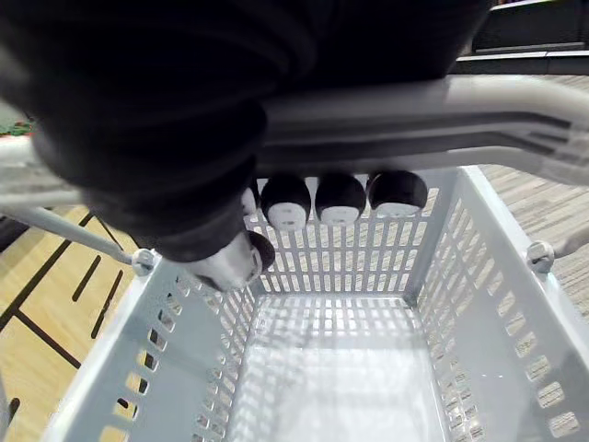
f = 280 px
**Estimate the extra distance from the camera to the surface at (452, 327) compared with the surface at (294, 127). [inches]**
7.2

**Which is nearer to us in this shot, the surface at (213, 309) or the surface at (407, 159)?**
surface at (407, 159)

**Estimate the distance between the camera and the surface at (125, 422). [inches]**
6.3

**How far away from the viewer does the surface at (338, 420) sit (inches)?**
11.4

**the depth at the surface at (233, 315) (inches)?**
12.7

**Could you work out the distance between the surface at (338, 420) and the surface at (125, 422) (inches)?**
8.4

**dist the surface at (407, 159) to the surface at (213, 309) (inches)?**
9.8

